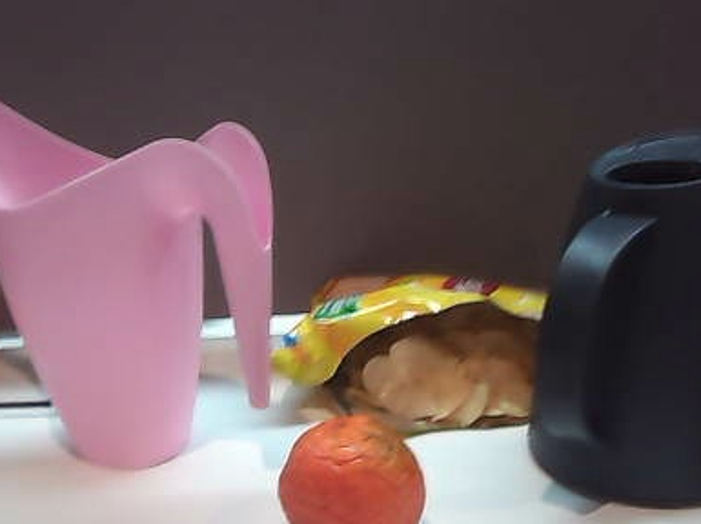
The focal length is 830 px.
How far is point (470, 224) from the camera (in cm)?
65.6
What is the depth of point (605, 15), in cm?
57.2
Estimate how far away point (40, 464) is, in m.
0.574
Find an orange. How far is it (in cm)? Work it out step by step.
Position in the image: (354, 490)
Edges: (284, 515), (419, 466)
Size in pixels = √((419 − 284)² + (515 − 466)²) = 144 px
Actual size ≈ 7.2 cm
Distance from the camera = focal length × actual size / size in pixels = 830 × 7.2 / 144 = 41.5 cm
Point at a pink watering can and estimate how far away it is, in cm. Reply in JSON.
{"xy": [117, 290], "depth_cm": 48.1}
